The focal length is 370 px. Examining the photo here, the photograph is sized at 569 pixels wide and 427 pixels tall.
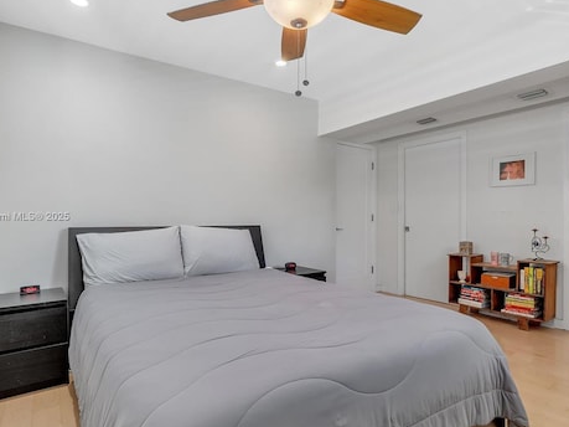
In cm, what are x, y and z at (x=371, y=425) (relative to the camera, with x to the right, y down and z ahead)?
(28, 67, 115)

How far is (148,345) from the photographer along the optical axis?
138cm

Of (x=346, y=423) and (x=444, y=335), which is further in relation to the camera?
(x=444, y=335)

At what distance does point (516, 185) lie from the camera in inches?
150

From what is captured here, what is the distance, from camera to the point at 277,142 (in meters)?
4.14

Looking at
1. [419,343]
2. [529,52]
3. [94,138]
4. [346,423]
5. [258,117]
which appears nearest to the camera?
[346,423]

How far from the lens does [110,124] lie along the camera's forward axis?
3214 mm

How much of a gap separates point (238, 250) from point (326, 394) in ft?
7.26

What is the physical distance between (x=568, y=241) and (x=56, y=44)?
480 cm

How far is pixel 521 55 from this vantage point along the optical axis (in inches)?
99.4

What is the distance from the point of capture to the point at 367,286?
514 cm

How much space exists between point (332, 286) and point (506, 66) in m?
2.04

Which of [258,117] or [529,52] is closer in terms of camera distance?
[529,52]

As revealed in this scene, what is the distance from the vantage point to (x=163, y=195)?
3433 millimetres

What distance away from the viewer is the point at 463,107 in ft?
11.6

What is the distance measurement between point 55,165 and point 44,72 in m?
0.71

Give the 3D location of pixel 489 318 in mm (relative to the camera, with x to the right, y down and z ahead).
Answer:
(2245, 1147, 3890)

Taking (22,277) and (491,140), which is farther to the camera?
(491,140)

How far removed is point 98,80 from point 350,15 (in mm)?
2274

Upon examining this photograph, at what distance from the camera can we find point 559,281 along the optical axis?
3.44 metres

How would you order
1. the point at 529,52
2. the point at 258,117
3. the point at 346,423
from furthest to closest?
the point at 258,117
the point at 529,52
the point at 346,423

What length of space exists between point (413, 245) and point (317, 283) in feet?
8.95

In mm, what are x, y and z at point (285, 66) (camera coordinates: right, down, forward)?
(21, -1376, 3479)
